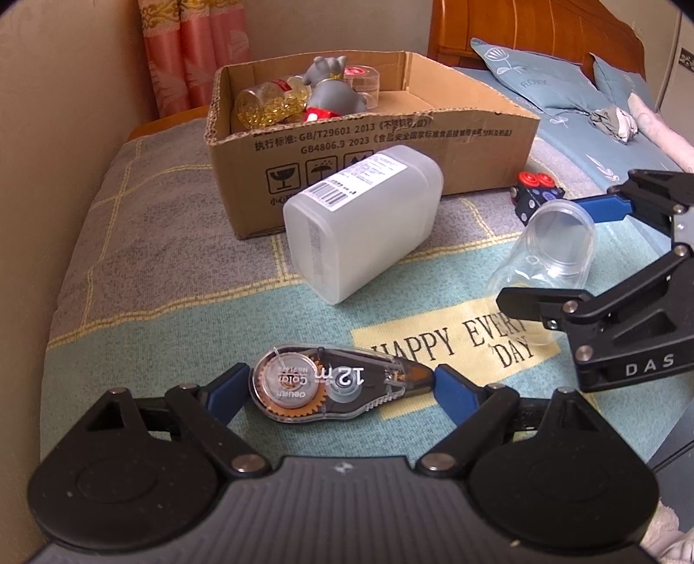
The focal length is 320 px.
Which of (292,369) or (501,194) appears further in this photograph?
(501,194)

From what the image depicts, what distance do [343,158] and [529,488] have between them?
0.188 metres

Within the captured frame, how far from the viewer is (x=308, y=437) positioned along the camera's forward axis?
0.136 m

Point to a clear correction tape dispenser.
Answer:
(330, 386)

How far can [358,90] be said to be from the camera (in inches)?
12.07

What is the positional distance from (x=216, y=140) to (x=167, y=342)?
118 millimetres

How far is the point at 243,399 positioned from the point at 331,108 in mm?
249

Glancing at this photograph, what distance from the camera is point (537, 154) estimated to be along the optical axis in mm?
317

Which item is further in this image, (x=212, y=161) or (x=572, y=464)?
(x=212, y=161)

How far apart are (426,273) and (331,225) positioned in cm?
8.5

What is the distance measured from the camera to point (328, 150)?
0.589 ft

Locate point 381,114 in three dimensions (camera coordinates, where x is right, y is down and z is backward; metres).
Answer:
(0.023, -0.104, -0.171)

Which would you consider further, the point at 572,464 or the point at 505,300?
the point at 505,300

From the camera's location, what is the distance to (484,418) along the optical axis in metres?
0.075

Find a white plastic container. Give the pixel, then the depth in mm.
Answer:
(365, 226), 149 mm

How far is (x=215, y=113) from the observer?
0.177 metres

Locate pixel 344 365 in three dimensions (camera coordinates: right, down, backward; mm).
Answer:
(1, 33, -139)

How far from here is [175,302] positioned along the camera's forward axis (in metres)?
0.181

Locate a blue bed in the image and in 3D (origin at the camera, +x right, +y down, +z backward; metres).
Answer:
[586, 109], at (0.923, -0.691, -0.815)

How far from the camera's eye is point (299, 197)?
0.147m
